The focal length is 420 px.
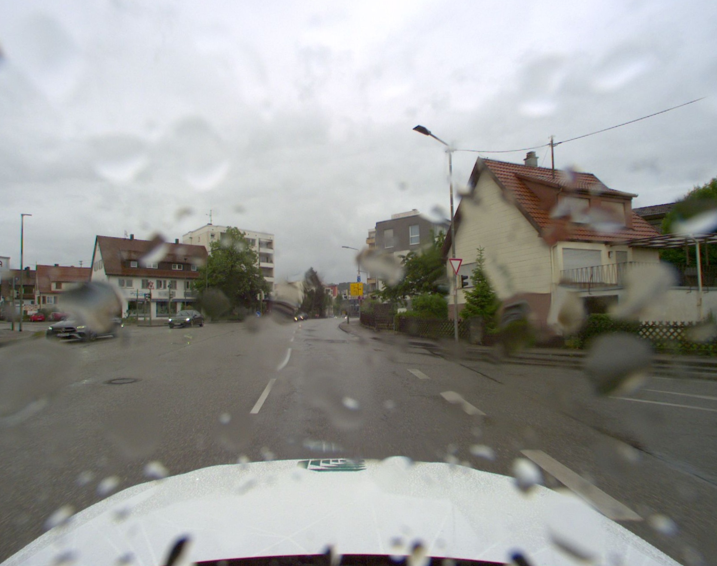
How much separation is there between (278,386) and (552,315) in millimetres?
14661

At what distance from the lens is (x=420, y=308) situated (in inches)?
887

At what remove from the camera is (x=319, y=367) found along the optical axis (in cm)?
1028

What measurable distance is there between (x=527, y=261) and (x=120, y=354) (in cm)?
1728

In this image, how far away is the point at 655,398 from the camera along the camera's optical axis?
6931 millimetres

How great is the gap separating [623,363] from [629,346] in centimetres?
196

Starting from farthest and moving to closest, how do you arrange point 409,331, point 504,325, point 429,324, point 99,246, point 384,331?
point 99,246, point 384,331, point 409,331, point 429,324, point 504,325

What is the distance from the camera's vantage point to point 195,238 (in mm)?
75029

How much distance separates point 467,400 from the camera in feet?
22.3

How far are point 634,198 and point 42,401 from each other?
2517 centimetres

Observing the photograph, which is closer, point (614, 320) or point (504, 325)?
point (614, 320)

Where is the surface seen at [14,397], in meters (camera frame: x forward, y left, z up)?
(6.72, 6.04, -1.97)

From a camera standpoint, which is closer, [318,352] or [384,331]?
[318,352]

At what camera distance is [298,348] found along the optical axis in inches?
599

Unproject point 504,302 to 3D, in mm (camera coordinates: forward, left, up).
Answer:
(21176, -7050, -990)

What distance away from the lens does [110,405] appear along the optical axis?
6.12 meters

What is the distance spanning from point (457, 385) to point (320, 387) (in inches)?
102

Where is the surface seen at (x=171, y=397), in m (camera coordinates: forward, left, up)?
(6.69, 3.17, -1.91)

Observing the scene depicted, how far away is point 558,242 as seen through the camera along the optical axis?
18.7 meters

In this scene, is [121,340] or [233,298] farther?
[233,298]

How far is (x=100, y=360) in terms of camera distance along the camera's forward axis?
37.7 ft

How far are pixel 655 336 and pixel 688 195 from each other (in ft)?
61.5

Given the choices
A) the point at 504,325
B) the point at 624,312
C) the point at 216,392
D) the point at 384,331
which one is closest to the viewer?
the point at 216,392
